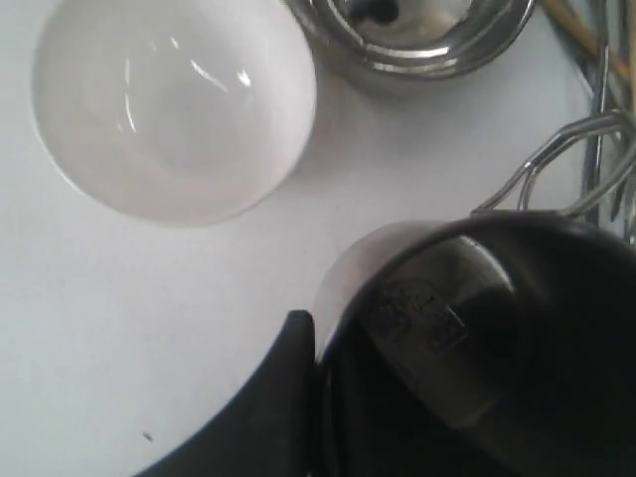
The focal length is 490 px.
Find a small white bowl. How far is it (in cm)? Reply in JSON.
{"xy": [173, 104], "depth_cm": 25.0}
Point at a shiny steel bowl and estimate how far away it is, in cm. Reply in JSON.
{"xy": [421, 41], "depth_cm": 22.7}
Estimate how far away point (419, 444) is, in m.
0.066
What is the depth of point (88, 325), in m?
0.233
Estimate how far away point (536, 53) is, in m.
0.284
